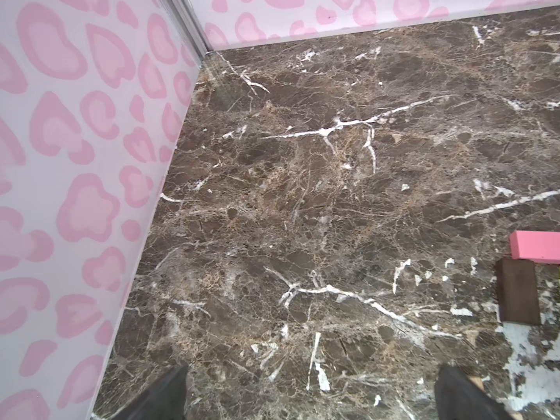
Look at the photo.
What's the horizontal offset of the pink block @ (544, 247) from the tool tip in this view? Right by 24.1 cm
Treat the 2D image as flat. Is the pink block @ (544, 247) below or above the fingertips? Above
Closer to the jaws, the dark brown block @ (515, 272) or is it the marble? The dark brown block
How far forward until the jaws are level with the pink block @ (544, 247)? 17.2 cm
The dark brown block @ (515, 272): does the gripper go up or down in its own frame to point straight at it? Down
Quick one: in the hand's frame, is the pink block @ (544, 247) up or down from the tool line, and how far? Down by 4.8 cm
